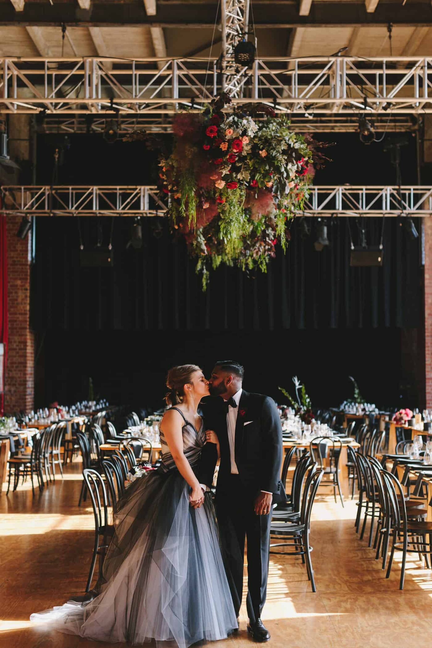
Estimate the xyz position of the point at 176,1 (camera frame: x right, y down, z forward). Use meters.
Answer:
(-0.55, -4.43, 9.26)

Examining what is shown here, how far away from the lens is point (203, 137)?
5.27 metres

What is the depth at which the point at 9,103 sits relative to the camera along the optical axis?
352 inches

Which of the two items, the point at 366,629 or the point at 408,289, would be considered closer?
the point at 366,629

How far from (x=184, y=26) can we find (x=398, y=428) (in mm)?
8069

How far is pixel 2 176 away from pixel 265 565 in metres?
10.7

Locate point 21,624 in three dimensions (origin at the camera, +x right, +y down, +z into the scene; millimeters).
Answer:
(-1224, 1892, 4246)

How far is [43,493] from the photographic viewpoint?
9180 mm

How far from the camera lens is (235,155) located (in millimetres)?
5180

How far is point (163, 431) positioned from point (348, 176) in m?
12.6

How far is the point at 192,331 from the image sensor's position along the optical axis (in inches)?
701

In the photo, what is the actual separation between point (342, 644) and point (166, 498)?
1357mm

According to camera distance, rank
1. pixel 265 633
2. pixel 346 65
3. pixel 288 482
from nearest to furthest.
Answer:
1. pixel 265 633
2. pixel 288 482
3. pixel 346 65

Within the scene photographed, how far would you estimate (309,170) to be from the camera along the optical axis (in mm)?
5574

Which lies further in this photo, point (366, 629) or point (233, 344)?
point (233, 344)

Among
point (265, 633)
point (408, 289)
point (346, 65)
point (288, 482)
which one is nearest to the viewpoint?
point (265, 633)

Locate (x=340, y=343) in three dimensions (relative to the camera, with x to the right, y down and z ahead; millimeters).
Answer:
(3246, 508, 17531)

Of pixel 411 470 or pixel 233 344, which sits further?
pixel 233 344

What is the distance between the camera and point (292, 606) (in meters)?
4.67

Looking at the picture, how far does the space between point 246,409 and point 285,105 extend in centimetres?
1080

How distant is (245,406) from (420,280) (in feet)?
39.6

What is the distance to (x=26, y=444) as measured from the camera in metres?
10.4

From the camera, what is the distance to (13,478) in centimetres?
1049
